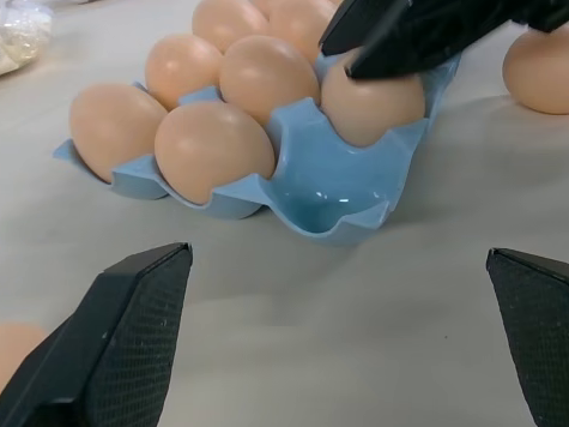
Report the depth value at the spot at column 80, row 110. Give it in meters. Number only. 0.189
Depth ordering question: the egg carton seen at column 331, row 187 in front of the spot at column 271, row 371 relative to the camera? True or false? false
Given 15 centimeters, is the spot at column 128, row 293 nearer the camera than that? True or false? true
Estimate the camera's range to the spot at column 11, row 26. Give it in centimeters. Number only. 34.9
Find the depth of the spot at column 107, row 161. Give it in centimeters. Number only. 18.6
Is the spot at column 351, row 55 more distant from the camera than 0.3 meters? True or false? false
